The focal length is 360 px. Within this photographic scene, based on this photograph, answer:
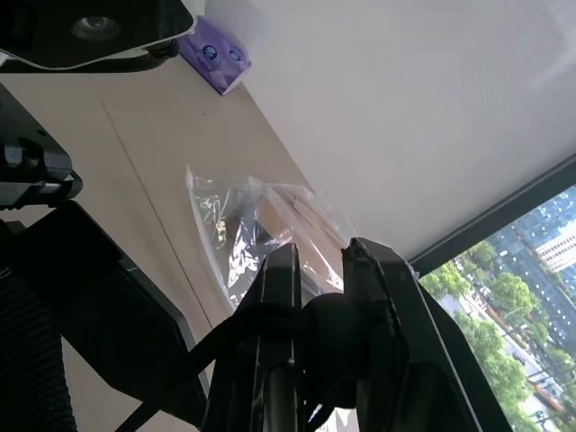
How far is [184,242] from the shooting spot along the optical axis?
0.318m

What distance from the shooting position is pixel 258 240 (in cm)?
32.8

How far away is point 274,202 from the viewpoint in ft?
1.261

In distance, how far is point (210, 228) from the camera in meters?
0.319

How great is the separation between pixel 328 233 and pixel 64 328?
380 millimetres

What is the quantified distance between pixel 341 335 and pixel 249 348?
0.017 meters

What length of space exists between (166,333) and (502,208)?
79.1 centimetres

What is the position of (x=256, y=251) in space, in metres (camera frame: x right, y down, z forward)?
(-0.024, 0.032, 0.319)

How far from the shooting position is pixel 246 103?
711mm

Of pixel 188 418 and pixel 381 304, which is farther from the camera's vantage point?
pixel 188 418

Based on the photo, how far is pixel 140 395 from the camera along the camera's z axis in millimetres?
103

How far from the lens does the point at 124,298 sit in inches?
4.19

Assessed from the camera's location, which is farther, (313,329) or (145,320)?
(145,320)

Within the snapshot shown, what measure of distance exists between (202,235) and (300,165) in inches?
18.62

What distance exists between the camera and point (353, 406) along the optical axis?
0.229 ft

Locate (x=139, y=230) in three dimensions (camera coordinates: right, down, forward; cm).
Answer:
(-11.6, 1.2, 28.4)

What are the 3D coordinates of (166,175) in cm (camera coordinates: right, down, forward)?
(-11.7, -4.1, 35.4)

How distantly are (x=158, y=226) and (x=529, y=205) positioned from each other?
28.65 inches

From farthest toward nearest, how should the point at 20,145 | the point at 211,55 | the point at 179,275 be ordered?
the point at 211,55 → the point at 179,275 → the point at 20,145

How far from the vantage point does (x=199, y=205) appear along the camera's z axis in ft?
1.092

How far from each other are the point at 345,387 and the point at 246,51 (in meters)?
0.602

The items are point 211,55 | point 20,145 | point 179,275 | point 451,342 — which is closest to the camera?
point 451,342

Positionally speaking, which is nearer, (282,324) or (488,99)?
(282,324)
